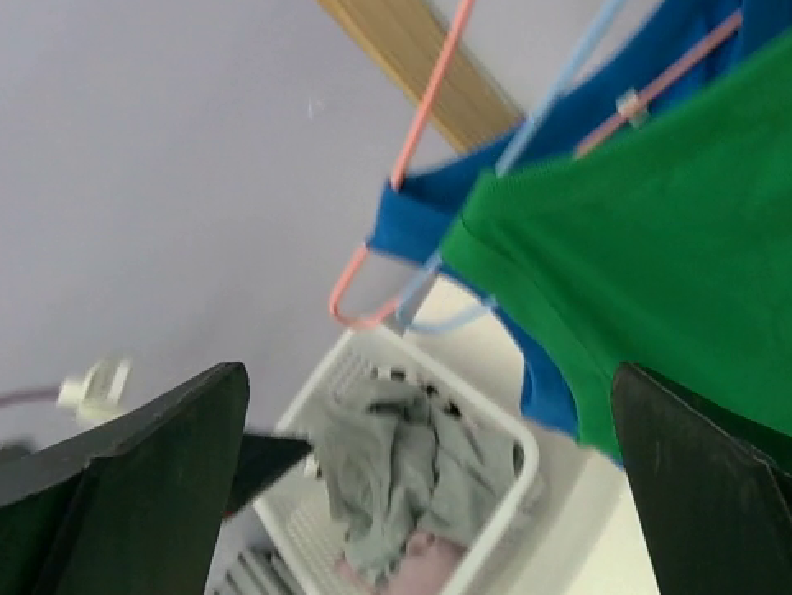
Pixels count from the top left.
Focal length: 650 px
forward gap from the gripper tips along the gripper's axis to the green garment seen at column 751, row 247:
0.128 meters
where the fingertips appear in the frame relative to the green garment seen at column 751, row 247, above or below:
below
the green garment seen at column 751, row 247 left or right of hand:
right
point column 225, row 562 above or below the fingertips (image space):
below
